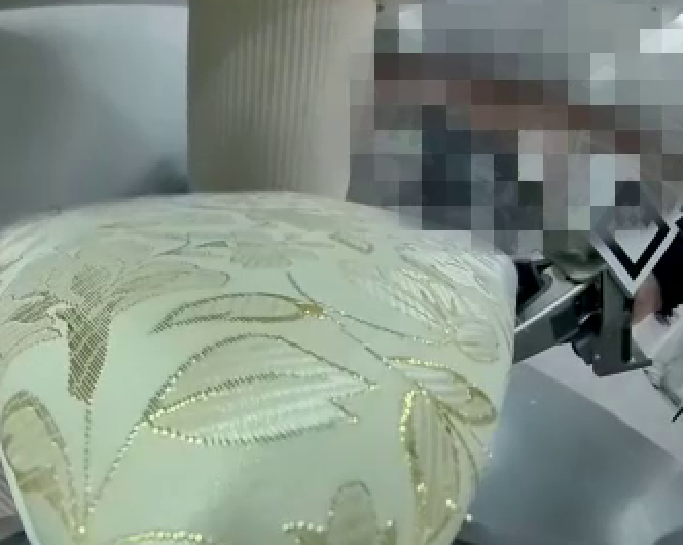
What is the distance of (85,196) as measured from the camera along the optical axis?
47.4 cm

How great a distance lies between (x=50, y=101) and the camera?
395mm

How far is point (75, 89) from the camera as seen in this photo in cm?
43.4

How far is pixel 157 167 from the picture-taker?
0.62m

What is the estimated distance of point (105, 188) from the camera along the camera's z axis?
513 millimetres
